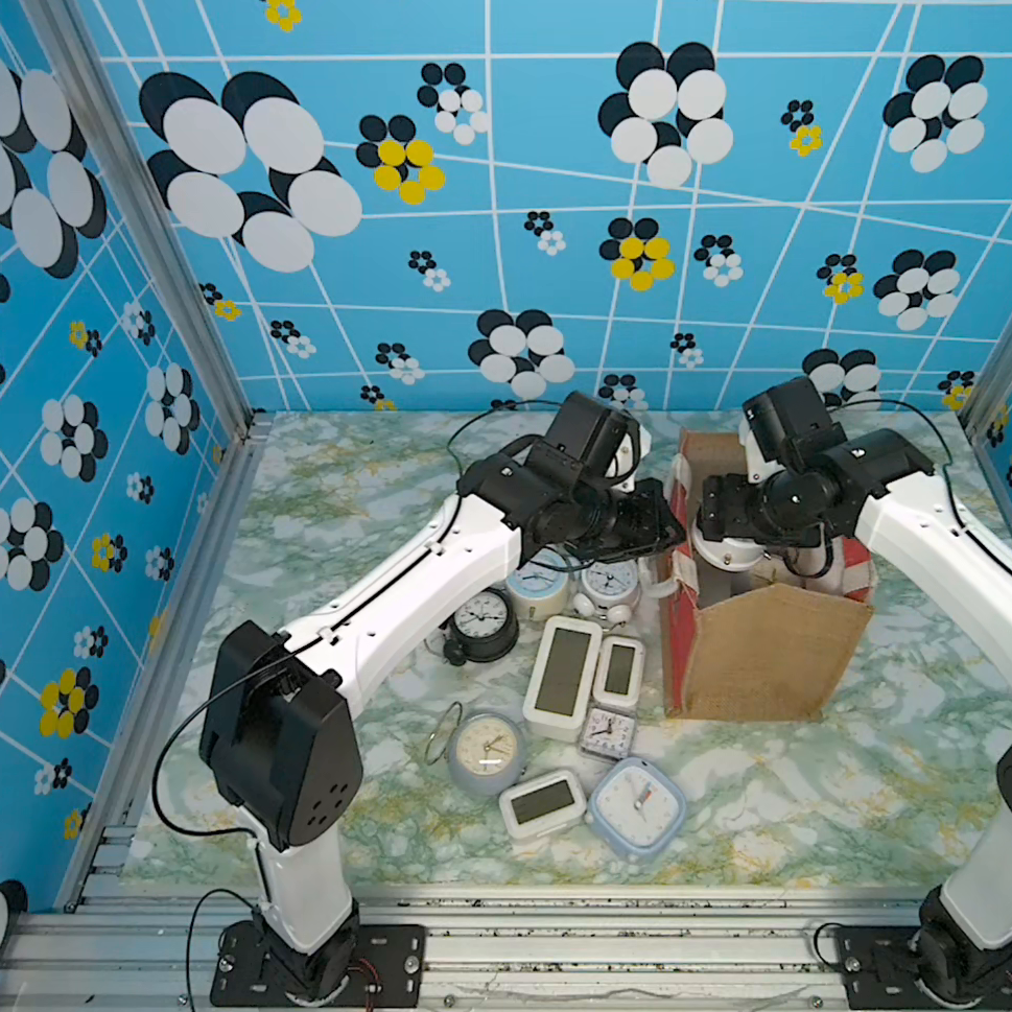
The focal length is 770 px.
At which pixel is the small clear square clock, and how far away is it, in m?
(606, 733), 0.881 m
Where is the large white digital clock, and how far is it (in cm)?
(559, 699), 89.1 cm
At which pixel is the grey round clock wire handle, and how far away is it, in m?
(484, 750), 0.847 m
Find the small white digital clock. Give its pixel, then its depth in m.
(618, 682), 0.916 m
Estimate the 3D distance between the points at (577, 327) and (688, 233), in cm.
21.6
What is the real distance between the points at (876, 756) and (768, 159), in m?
0.729
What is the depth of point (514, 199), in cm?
99.3
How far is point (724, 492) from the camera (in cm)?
76.5
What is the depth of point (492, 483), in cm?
59.7
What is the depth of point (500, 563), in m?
0.571
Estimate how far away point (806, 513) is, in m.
0.640
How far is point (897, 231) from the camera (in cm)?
101.7
